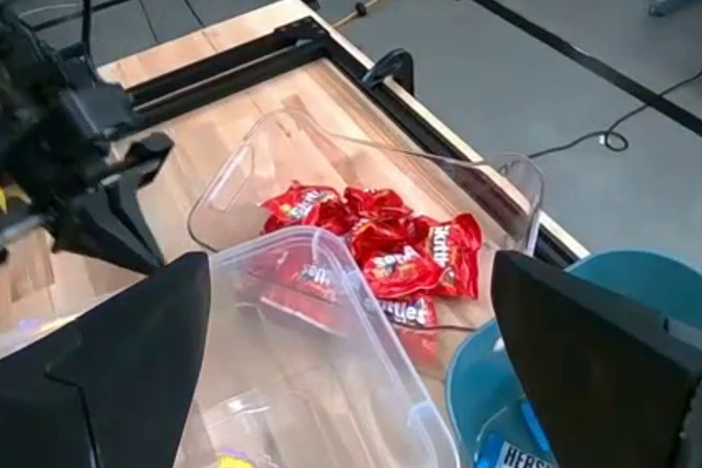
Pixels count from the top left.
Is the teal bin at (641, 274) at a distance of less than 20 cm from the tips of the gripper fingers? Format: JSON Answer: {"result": false}
